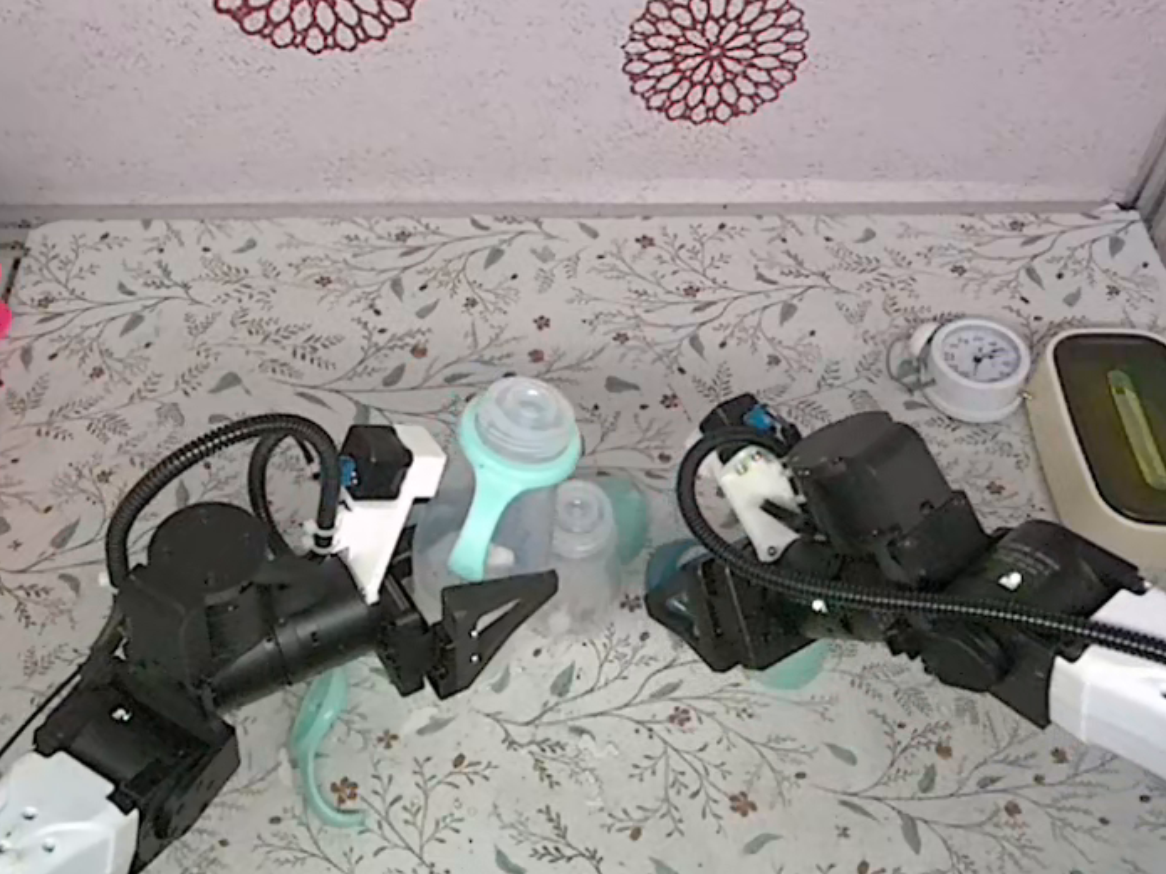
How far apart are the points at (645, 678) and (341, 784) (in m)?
0.23
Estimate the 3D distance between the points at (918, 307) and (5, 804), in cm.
89.6
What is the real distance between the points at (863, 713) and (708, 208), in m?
0.54
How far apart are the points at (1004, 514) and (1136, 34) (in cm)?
46.4
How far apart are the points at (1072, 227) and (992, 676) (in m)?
0.81
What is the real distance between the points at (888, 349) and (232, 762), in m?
0.71
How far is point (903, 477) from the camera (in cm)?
60.9
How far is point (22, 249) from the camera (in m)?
1.23
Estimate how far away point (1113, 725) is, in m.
0.54
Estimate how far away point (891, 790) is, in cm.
88.2
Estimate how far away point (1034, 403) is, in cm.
107.1
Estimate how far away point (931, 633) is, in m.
0.58
